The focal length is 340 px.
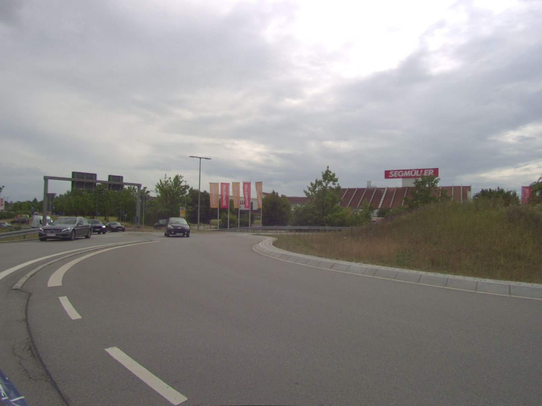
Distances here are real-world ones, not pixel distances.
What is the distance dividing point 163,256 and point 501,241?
11511 millimetres

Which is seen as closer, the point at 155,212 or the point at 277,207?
the point at 155,212

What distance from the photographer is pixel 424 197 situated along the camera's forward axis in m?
51.5

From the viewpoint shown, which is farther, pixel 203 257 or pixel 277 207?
pixel 277 207

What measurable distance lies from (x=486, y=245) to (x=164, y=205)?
2431 inches

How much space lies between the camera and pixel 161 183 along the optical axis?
64.1 metres

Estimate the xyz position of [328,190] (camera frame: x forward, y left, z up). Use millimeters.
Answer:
(50513, -8457, 1752)

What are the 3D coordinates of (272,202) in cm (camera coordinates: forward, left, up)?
(7750, -35, 13)

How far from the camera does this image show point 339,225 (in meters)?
50.5

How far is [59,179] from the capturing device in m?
41.5

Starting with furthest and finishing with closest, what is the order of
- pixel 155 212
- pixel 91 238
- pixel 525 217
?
pixel 155 212, pixel 91 238, pixel 525 217

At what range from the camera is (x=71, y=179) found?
141 ft

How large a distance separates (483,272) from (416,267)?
2.05 metres

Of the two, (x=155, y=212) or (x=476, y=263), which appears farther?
(x=155, y=212)

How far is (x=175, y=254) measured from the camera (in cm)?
1313

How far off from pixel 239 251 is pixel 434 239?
793 cm

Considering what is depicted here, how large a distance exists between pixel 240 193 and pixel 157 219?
20443 millimetres

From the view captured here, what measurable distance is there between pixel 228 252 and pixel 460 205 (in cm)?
1361

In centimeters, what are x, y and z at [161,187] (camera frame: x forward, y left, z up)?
(6674, 2186, 295)

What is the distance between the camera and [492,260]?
10592 mm

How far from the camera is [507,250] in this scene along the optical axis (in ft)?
35.8

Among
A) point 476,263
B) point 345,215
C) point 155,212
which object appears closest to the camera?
point 476,263

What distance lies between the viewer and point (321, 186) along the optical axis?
49.4 meters
